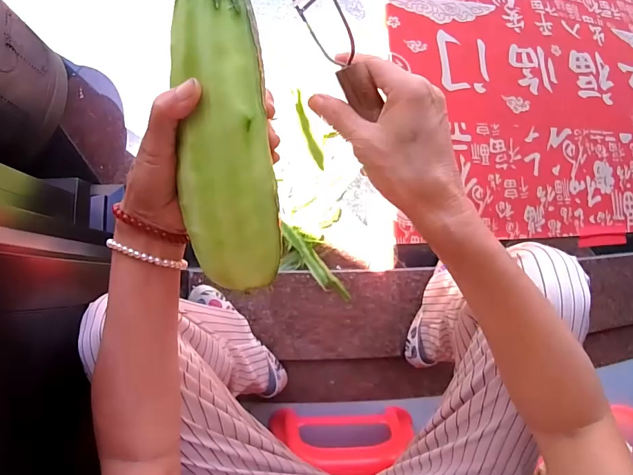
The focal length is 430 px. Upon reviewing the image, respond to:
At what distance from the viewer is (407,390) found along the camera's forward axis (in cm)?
75.6

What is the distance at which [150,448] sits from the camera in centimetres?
27.5

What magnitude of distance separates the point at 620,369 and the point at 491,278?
853mm

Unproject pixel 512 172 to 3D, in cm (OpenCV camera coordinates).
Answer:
(40.3, -12.7, 80.2)

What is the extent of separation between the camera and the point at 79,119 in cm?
81.1

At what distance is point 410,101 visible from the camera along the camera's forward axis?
0.237 m

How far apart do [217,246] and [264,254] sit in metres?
0.031

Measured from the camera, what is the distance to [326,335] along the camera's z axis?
28.70 inches

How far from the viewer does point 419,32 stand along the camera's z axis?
2.724ft

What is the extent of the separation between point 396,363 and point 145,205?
603 mm

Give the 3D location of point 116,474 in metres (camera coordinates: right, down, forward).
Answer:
(-0.151, 0.184, 0.260)

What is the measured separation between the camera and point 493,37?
834 mm

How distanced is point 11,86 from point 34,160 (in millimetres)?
195

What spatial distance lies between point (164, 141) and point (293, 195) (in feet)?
1.778

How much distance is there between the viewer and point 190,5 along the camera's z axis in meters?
0.220

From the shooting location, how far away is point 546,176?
0.807 metres

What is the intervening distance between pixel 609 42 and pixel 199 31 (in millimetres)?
1140

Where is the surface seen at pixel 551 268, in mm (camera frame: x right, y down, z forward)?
(193, 30, 313)
